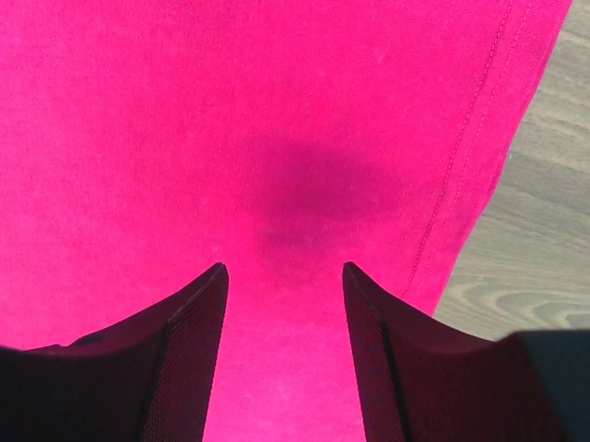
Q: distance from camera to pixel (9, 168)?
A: 154 millimeters
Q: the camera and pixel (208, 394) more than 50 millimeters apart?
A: Yes
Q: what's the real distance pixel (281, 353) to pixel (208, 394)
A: 102 millimeters
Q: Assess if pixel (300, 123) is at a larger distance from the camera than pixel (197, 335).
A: Yes
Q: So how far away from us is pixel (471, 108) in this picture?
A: 153 millimeters
